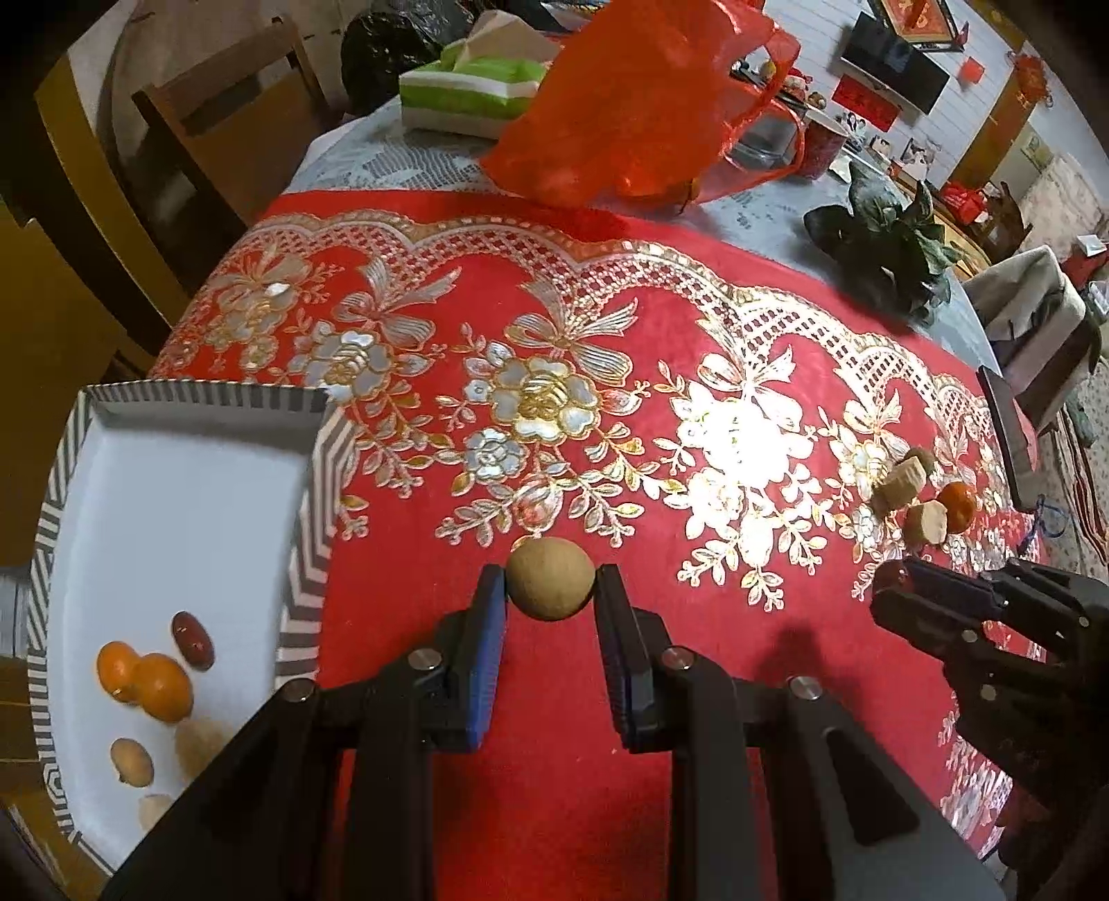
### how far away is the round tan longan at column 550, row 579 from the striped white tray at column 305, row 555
Around 3.9 inches.

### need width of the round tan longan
Maybe 1.0 inches.

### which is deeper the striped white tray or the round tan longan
That's the striped white tray.

